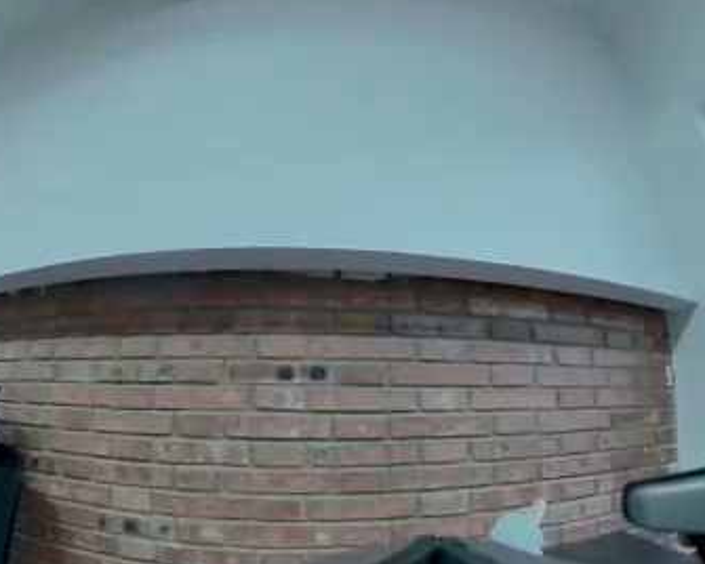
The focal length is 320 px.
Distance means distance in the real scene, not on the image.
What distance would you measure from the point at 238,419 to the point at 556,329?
2.661 feet

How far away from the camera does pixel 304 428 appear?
0.64 meters

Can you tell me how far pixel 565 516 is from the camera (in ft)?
1.64

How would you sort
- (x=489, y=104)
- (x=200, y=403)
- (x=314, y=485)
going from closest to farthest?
(x=314, y=485), (x=200, y=403), (x=489, y=104)

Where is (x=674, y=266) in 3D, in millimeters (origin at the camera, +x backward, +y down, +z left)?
(-648, -120, -906)

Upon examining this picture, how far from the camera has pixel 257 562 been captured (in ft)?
1.68

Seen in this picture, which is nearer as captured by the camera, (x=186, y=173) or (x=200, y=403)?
(x=200, y=403)

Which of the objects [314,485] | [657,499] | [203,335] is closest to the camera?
[657,499]

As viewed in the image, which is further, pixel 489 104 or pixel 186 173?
pixel 489 104

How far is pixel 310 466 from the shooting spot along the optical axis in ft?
1.97

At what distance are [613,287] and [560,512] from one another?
60.2cm

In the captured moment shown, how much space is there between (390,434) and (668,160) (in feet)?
4.15

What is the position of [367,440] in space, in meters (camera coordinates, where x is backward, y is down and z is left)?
(-0.619, 0.332, -0.020)

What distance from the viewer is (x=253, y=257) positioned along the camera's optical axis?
705mm

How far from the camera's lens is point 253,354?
2.344 ft

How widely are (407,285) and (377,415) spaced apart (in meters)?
0.32

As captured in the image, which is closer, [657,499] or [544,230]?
[657,499]

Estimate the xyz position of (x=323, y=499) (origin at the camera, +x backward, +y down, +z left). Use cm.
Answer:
(-56.9, 44.2, 8.4)

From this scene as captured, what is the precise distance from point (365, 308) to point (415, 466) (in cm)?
37.9

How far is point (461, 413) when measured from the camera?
63.3 centimetres

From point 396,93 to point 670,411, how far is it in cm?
123.2

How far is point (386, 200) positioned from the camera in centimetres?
70.3

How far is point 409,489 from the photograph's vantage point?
0.57 m
